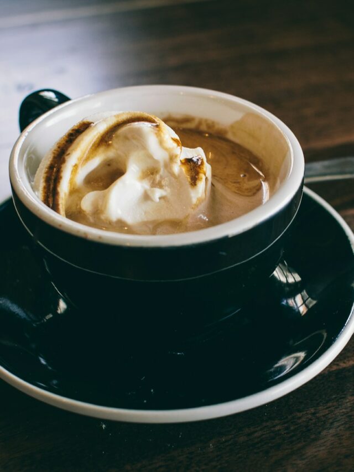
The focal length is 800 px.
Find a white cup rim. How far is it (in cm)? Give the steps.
Location: (177, 237)
Edges: (14, 188), (301, 177)
Apparent size = √((301 − 14)² + (188 − 177)²) = 287 px
Actual size ≈ 9.6 cm
Depth = focal length × actual size ÷ apparent size = 800 × 9.6 ÷ 287 = 26.8 cm
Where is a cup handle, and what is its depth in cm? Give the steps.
Location: (39, 105)
Edges: (19, 120), (60, 92)
Apparent size = √((60 − 19)² + (120 − 92)²) = 50 px
Actual size ≈ 2.2 cm
Depth = focal length × actual size ÷ apparent size = 800 × 2.2 ÷ 50 = 35.2 cm
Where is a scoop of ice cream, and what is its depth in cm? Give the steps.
Location: (124, 171)
Edges: (39, 166), (210, 175)
Apparent size = √((210 − 39)² + (175 − 166)²) = 171 px
Actual size ≈ 6.4 cm
Depth = focal length × actual size ÷ apparent size = 800 × 6.4 ÷ 171 = 29.9 cm
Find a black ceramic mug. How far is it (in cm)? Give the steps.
Location: (160, 262)
Edges: (30, 233), (295, 213)
Apparent size = √((295 − 30)² + (233 − 213)²) = 266 px
Actual size ≈ 9.2 cm
Depth = focal length × actual size ÷ apparent size = 800 × 9.2 ÷ 266 = 27.7 cm
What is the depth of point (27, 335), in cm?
29.3
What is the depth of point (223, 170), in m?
0.34
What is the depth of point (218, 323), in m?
0.29
